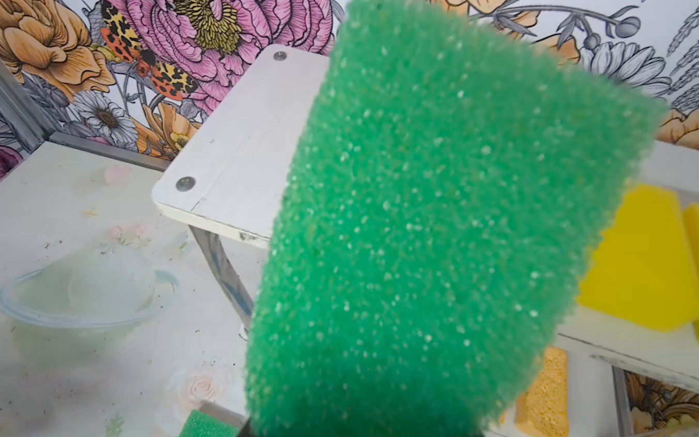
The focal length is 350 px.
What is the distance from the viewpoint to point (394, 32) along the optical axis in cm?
6.8

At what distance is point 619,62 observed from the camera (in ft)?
1.22

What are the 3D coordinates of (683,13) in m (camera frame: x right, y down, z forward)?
(0.323, -0.186, 0.326)

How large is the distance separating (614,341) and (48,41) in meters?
0.84

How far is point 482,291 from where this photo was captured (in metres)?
0.07

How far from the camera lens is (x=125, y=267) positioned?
1.950 ft

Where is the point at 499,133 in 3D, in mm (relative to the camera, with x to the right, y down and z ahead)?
(30, -16, 68)

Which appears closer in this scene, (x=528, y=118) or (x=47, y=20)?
(x=528, y=118)

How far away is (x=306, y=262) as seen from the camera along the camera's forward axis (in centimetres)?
7.3

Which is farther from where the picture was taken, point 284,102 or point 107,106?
point 107,106

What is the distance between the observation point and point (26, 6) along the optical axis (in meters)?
0.55

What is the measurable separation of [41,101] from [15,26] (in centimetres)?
17.3

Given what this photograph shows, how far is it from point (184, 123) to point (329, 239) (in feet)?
2.21

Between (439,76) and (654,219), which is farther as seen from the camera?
(654,219)

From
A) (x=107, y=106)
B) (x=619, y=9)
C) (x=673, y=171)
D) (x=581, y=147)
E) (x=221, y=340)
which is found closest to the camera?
(x=581, y=147)

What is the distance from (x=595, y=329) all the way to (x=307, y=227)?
8.37 inches

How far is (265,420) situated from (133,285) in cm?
60.4

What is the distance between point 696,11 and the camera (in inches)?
12.72

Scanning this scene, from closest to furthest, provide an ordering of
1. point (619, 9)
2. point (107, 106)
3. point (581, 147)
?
point (581, 147) < point (619, 9) < point (107, 106)

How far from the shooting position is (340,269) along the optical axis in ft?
0.24

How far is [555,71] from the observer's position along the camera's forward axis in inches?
2.62

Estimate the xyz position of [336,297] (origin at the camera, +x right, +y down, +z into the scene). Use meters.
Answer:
(-0.003, 0.015, 0.072)

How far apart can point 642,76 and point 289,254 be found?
0.48 metres
